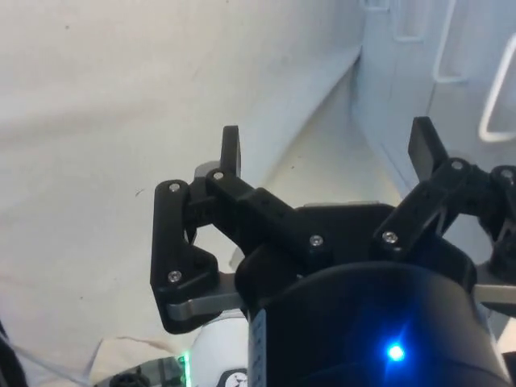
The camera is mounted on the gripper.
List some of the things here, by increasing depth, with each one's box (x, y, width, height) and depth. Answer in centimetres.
1. white drawer cabinet: [355, 0, 161, 194]; 37.8 cm
2. white round object: [189, 310, 59, 77]; 77.2 cm
3. beige cloth: [41, 337, 140, 50]; 83.1 cm

